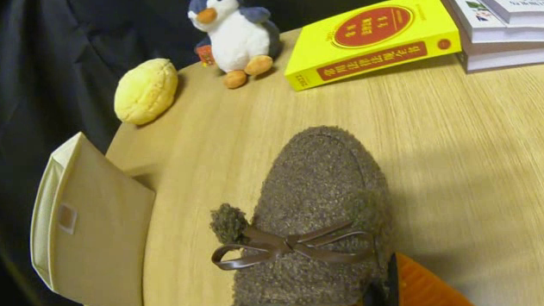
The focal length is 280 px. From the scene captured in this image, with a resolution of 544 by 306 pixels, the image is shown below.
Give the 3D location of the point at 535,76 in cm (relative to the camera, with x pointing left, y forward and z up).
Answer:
(-34.2, 24.2, 12.3)

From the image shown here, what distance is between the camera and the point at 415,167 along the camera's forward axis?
268 millimetres

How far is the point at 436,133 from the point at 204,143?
35.6 cm

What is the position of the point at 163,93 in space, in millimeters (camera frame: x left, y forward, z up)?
(253, 590, 141)

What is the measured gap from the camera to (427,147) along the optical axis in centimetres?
27.4

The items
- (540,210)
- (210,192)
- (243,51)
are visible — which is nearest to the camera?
(540,210)

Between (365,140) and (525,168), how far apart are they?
7.47 inches

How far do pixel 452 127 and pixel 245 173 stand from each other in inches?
10.74

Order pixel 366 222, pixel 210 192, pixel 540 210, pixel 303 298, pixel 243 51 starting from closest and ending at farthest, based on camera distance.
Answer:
pixel 303 298
pixel 366 222
pixel 540 210
pixel 210 192
pixel 243 51

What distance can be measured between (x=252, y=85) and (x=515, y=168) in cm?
44.4

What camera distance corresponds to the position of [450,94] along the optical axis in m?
0.30

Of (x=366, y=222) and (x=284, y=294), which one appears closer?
(x=284, y=294)

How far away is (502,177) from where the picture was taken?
0.21m

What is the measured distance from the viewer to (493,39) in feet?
0.85

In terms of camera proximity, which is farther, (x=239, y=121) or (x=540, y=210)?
(x=239, y=121)

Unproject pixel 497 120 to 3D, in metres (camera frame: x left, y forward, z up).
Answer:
(-0.251, 0.245, 0.043)

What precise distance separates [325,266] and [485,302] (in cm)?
17.9

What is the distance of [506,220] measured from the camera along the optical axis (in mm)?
186

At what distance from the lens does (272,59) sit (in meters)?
0.49

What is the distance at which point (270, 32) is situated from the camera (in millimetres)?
497

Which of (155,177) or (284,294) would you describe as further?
(155,177)

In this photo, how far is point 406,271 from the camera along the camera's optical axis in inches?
4.45

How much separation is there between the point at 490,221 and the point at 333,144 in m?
0.18
